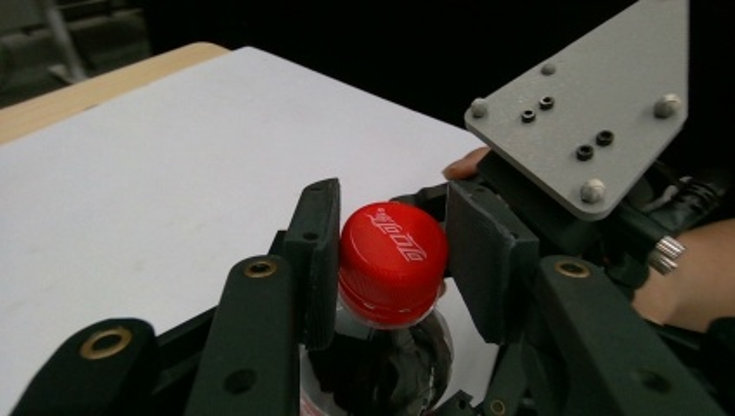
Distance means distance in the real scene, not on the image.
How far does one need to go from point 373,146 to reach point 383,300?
0.386m

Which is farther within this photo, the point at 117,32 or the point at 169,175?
the point at 117,32

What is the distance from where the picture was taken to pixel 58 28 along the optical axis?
1.389 metres

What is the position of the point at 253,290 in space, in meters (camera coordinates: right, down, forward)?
(-0.020, 0.015, 0.067)

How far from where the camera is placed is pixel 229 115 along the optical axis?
460 mm

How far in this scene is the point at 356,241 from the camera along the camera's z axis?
0.317 ft

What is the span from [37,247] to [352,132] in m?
0.329

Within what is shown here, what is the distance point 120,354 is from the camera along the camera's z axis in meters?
0.054

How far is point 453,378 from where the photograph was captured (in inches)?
10.78

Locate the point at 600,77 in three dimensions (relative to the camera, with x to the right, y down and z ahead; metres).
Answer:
(0.078, -0.044, 0.124)

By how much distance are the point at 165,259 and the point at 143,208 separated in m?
0.064

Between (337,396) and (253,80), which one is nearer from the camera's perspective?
(337,396)

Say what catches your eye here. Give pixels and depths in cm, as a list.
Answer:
- red screw cap (390, 267): 9.1 cm

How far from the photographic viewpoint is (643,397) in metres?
0.046

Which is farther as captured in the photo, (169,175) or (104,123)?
(104,123)

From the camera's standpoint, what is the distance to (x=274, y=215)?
35.9 centimetres

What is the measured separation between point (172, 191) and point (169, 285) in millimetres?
106

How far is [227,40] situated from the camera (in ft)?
4.285
